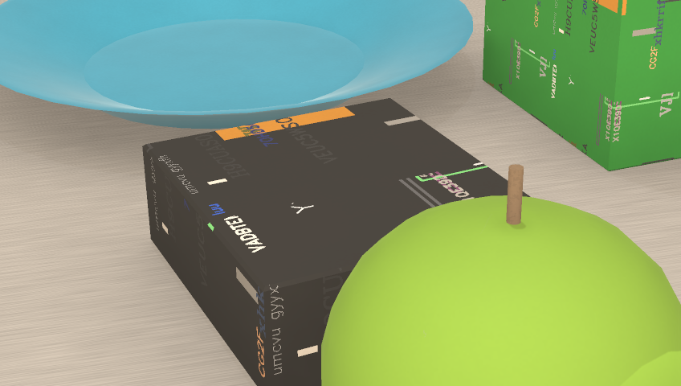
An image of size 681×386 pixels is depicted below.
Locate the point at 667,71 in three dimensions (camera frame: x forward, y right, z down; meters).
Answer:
(0.368, 0.098, -0.036)

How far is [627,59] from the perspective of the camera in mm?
361

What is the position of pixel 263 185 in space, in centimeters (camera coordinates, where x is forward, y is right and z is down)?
(30.2, -1.9, -0.2)

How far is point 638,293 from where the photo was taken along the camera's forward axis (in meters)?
0.202

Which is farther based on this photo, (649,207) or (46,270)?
(649,207)

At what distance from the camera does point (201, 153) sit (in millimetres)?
321

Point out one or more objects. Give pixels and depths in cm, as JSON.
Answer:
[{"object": "plate", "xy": [222, 54], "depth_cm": 46.7}]

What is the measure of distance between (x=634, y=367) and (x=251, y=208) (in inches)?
4.69

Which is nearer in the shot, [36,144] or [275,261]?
[275,261]

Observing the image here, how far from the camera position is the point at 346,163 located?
31.3cm

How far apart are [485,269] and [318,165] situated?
118 millimetres

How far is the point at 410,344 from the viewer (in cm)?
19.8

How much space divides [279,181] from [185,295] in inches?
1.52

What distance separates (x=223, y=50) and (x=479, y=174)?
0.190 meters

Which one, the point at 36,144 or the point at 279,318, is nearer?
the point at 279,318

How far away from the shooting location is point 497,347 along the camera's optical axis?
19.3cm

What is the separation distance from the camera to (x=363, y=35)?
0.478 meters

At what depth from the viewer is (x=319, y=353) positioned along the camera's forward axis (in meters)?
0.270
